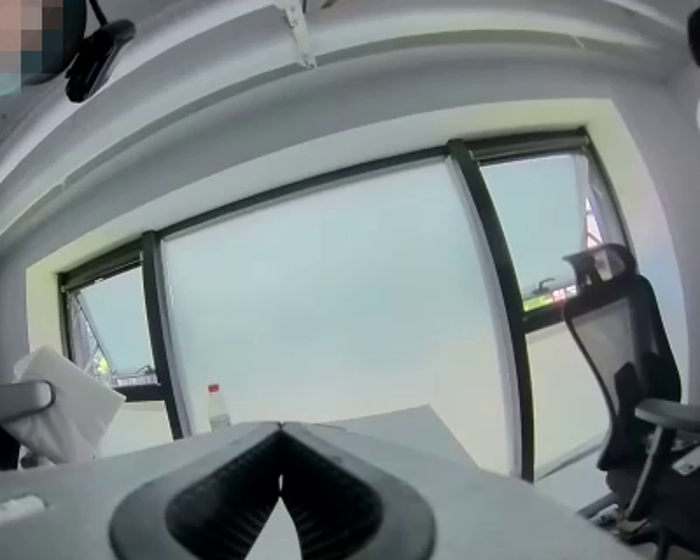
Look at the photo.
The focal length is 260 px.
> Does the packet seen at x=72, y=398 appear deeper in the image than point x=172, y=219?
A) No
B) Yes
A) No
